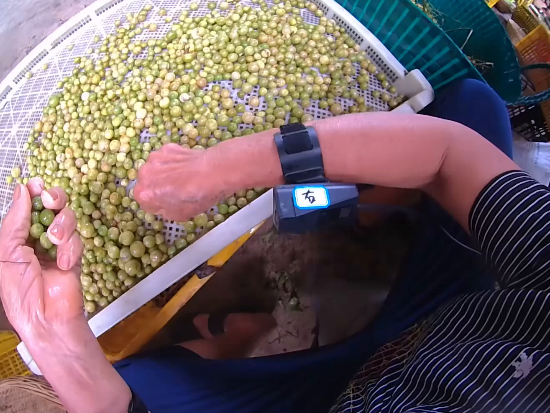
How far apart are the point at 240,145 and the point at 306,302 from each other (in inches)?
20.64

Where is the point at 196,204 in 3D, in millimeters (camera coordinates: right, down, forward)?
(-74, -3, 236)

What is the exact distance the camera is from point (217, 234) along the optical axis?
0.286 meters

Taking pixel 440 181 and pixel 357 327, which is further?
pixel 357 327

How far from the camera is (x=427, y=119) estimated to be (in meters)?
0.198

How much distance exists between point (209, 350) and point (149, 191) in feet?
0.912

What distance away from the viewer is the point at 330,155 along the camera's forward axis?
212 millimetres

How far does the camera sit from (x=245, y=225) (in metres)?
0.292

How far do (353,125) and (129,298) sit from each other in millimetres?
308

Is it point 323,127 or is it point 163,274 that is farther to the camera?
point 163,274

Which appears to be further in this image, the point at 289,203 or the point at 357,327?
the point at 357,327

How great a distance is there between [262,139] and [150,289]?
0.211 meters

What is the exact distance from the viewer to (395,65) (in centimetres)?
37.1

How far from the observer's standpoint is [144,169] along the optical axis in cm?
23.8

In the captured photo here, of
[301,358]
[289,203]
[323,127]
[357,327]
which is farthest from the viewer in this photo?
[357,327]

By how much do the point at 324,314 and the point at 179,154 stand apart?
49.3 cm

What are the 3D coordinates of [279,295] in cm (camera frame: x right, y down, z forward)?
(1.5, 22.7, 63.6)

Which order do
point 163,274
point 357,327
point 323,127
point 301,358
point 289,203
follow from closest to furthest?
point 289,203 → point 323,127 → point 163,274 → point 301,358 → point 357,327

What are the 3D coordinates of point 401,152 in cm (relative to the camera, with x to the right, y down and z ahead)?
(11.1, -4.8, 20.4)

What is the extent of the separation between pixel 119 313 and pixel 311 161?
0.282 m

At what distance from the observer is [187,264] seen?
0.919ft

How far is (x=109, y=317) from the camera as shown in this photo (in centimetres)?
25.3

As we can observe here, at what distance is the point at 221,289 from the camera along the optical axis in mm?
624
